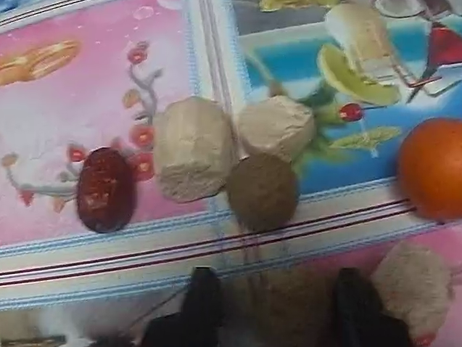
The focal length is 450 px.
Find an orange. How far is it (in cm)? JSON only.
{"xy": [447, 162], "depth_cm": 12.2}
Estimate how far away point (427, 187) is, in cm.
12.6
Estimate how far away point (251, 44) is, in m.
0.189
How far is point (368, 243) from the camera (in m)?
0.138
